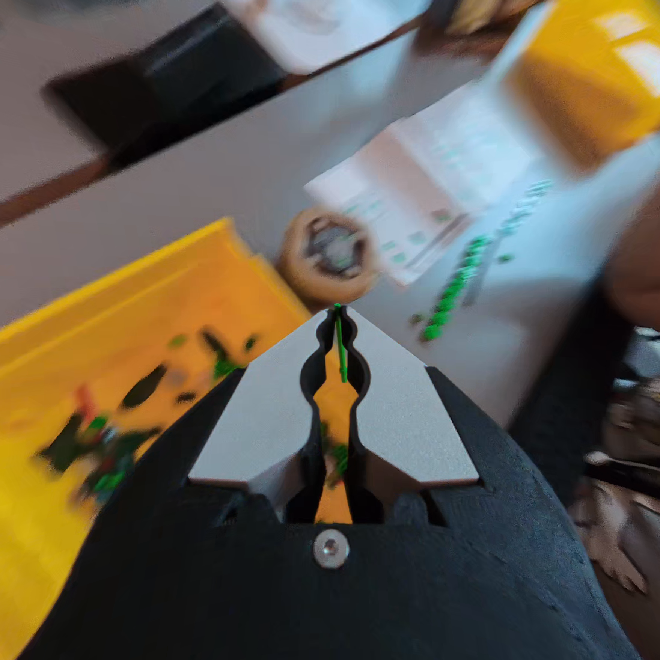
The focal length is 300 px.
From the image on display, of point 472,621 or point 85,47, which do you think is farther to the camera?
point 85,47

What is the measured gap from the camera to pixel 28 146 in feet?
0.986

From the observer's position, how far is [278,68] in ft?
1.350

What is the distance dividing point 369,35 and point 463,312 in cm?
45.2

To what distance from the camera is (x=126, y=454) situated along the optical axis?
0.242m

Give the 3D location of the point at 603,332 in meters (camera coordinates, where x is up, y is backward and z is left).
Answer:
(-0.005, -0.418, -0.391)

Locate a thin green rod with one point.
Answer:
(340,345)

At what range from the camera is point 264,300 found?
0.239 metres

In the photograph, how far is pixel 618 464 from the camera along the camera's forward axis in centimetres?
32.8

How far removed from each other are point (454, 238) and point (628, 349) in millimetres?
303

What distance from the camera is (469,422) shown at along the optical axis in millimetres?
75

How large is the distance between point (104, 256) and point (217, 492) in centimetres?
31.1

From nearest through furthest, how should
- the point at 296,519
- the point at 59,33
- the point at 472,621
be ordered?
1. the point at 472,621
2. the point at 296,519
3. the point at 59,33

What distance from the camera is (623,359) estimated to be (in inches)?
16.30

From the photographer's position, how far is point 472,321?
1.272 ft

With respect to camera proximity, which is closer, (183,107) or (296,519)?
(296,519)

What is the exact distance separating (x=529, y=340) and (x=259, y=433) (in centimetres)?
44.1

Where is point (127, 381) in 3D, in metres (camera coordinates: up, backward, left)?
(-0.045, -0.264, 0.173)
